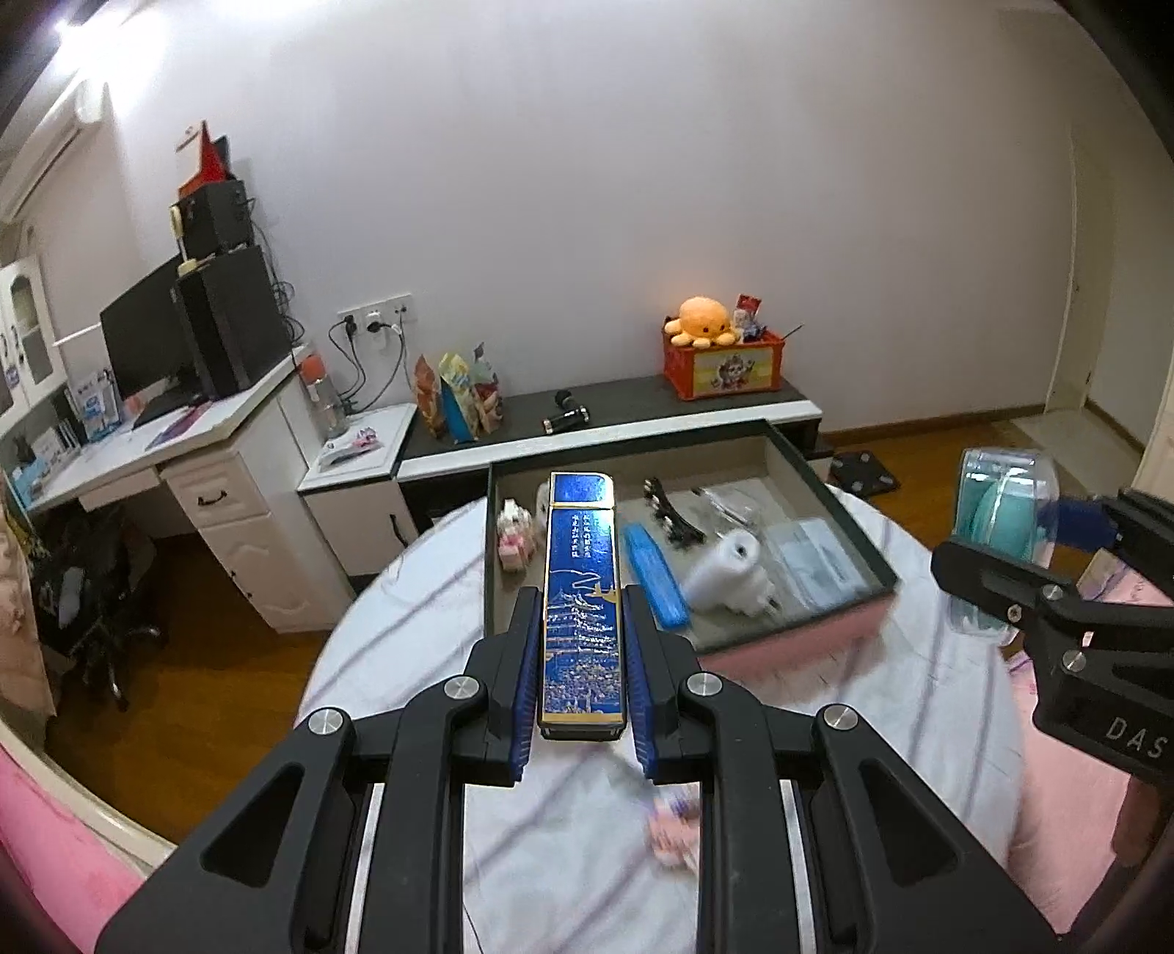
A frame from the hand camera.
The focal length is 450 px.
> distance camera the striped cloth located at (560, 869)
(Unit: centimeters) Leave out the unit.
18.3
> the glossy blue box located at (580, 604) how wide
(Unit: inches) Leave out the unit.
0.7
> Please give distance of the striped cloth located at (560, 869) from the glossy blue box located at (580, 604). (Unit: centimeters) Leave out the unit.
19.9
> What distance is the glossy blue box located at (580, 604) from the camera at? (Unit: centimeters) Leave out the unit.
10.9
